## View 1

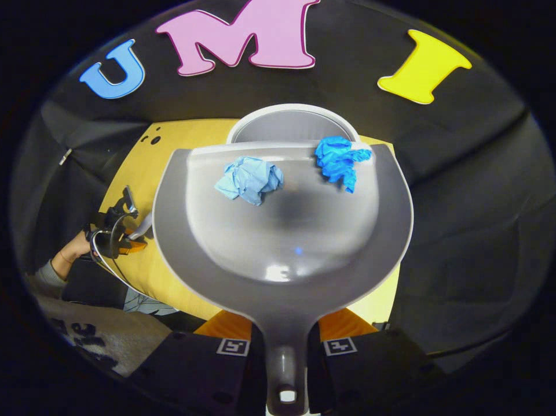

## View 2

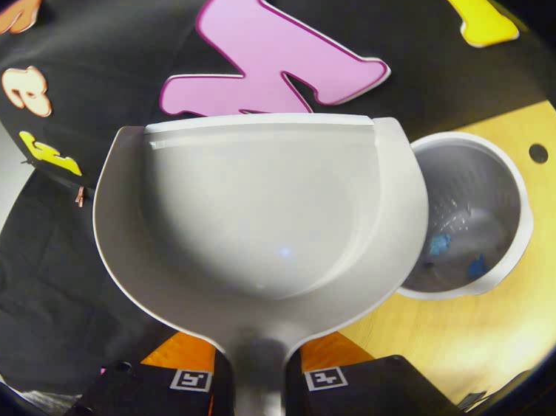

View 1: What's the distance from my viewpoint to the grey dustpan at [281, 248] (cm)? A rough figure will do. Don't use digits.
sixteen centimetres

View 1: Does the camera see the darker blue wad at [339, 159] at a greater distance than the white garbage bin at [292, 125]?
no

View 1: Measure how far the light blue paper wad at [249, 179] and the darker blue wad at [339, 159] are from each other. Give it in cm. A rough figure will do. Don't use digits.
eight centimetres

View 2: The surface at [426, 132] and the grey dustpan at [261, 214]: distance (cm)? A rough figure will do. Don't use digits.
fifty-one centimetres

